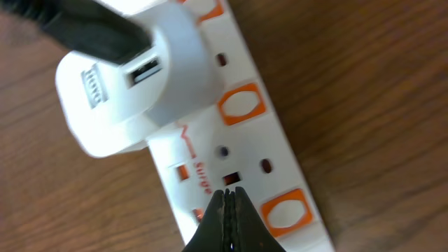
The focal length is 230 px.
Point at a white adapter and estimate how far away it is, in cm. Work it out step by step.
Pixel: (124, 99)
Edge pixels: (67, 123), (204, 43)
Span in pixels = √((204 - 67)² + (123 - 43)²) = 159 px
Actual span ≈ 6.2 cm
Depth = focal length · actual span / span in pixels = 230 · 6.2 / 159 = 9.0 cm
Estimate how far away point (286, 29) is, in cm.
12.5
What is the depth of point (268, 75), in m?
0.127
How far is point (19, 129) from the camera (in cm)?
17.2
